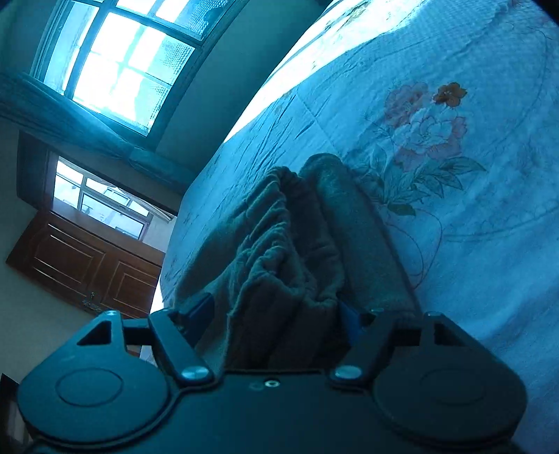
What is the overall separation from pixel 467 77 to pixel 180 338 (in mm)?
247

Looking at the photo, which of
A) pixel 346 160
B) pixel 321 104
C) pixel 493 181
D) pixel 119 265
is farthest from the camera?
pixel 119 265

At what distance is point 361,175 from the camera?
212 mm

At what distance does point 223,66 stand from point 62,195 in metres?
3.526

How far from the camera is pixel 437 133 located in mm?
150

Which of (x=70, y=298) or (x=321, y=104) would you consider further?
(x=70, y=298)

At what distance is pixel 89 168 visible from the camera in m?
1.680

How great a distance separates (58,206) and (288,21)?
2.681 m

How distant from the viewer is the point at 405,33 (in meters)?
0.228

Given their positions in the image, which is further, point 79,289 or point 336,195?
point 79,289

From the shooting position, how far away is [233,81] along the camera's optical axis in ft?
4.635

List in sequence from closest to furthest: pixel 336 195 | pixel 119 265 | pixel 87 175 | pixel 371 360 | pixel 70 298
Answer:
1. pixel 371 360
2. pixel 336 195
3. pixel 70 298
4. pixel 119 265
5. pixel 87 175

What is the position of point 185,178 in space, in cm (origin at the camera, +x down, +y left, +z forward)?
(-41.6, 62.6, 171.7)

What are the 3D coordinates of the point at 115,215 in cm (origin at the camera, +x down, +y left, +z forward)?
(-38.1, 265.8, 375.4)

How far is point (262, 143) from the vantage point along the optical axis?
52.2 centimetres

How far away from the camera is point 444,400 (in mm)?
40

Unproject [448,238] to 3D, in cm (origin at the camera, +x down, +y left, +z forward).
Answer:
(0.0, -9.6, 12.1)

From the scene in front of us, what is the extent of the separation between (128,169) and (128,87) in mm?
661

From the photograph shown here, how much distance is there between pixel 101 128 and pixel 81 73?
1.855 feet

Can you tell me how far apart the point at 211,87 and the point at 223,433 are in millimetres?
1764

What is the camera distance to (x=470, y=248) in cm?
10.7

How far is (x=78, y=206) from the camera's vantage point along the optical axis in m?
3.412

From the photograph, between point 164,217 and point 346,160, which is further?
point 164,217
